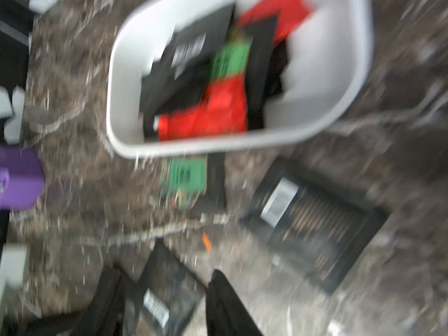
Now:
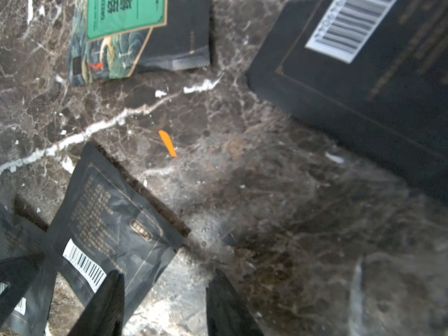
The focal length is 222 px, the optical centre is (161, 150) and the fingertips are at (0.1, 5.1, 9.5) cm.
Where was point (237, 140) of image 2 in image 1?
[237, 247]
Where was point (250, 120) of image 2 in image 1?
[242, 239]
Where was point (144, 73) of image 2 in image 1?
[196, 209]
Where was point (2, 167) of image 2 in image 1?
[111, 242]
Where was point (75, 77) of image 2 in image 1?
[161, 206]
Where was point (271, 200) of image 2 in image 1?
[253, 277]
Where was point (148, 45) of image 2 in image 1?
[197, 201]
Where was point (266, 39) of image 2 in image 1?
[247, 207]
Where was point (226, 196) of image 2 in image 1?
[234, 273]
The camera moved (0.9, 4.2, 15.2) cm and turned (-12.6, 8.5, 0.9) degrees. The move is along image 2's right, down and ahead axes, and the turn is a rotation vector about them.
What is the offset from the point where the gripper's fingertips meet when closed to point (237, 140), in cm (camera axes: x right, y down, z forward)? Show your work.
Same point in image 1: (237, 247)
Lens distortion: small, but non-square pixels can throw off triangulation
Depth: about 9.8 cm
Right of the camera = (x - centre x) * depth / focal length = (237 - 161) * 9.8 / 222 = 3.4 cm
Down from the camera = (y - centre y) * depth / focal length = (140 - 150) * 9.8 / 222 = -0.4 cm
Offset = (right, down, depth) - fingertips = (3.4, -0.4, 9.8) - (0.1, 5.1, 9.5) = (3.3, -5.5, 0.3) cm
Between the fingers? no
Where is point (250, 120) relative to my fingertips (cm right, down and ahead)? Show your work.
Same point in image 1: (242, 239)
Lens distortion: small, but non-square pixels can throw off triangulation
Depth: about 9.5 cm
Right of the camera = (x - centre x) * depth / focal length = (250 - 161) * 9.5 / 222 = 3.8 cm
Down from the camera = (y - centre y) * depth / focal length = (120 - 150) * 9.5 / 222 = -1.3 cm
Offset = (right, down, depth) - fingertips = (3.8, -1.3, 9.5) - (0.1, 5.1, 9.5) = (3.7, -6.4, 0.0) cm
Between the fingers? no
